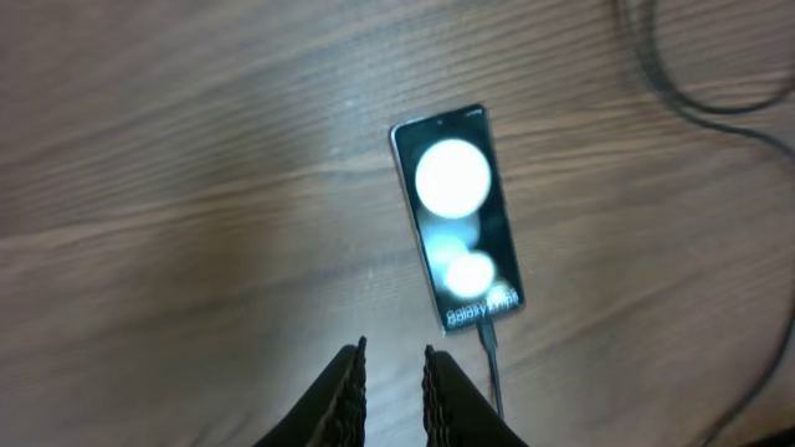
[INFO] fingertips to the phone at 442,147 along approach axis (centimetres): 21
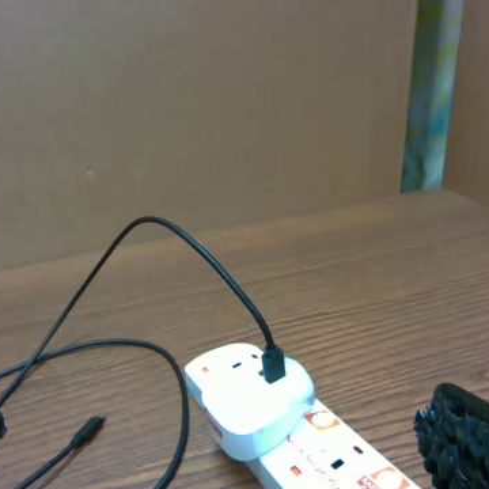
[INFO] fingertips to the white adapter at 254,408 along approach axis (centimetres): 13
